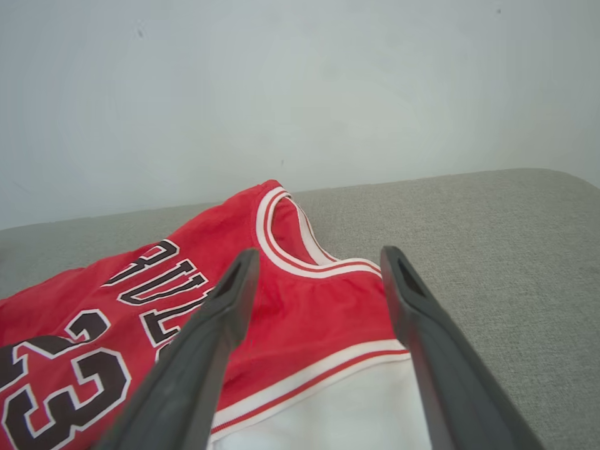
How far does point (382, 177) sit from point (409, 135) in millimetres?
85

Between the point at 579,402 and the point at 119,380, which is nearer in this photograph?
the point at 579,402

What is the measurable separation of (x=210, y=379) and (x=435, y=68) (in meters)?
0.543

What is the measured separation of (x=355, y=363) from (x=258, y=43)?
0.496 meters

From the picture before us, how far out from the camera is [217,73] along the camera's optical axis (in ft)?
1.750

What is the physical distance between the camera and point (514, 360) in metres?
0.173

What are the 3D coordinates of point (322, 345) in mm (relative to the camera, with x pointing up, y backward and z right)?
(-77, -191, 15)

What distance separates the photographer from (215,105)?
559 millimetres

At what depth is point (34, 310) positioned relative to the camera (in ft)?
0.795

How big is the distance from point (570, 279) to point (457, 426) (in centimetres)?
25.1

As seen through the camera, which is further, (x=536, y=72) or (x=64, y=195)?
(x=64, y=195)

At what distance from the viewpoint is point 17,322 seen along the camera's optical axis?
0.240 meters

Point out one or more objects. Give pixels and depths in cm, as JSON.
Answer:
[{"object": "jersey", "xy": [137, 300], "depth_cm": 23.6}]

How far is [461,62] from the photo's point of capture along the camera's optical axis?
1.522 feet

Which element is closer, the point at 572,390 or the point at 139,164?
the point at 572,390

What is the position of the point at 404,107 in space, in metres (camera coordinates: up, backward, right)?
(0.194, -0.509, 0.174)

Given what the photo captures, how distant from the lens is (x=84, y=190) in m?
0.679

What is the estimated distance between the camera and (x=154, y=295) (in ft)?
0.790
